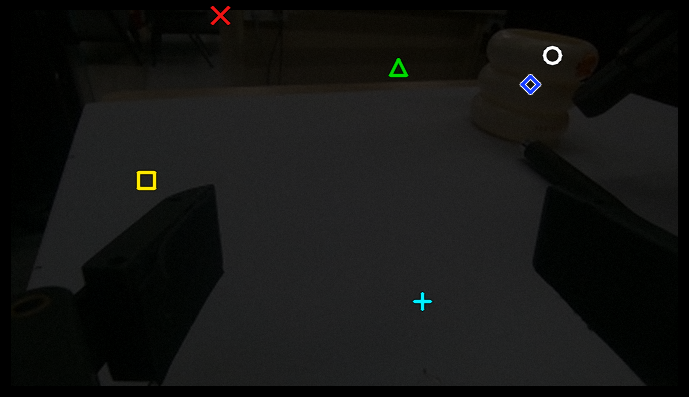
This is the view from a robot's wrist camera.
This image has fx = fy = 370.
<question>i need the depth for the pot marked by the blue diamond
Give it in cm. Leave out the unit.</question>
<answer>35.9</answer>
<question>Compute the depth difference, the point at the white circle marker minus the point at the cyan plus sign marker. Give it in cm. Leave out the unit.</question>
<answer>14.8</answer>
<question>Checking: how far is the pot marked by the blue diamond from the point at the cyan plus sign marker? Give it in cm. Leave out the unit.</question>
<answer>27.1</answer>
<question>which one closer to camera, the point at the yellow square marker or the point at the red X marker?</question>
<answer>point at the yellow square marker</answer>
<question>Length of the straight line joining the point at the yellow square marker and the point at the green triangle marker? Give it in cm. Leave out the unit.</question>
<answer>170.7</answer>
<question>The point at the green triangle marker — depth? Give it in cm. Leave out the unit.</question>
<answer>180.1</answer>
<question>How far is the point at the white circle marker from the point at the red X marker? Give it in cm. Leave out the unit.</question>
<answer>181.9</answer>
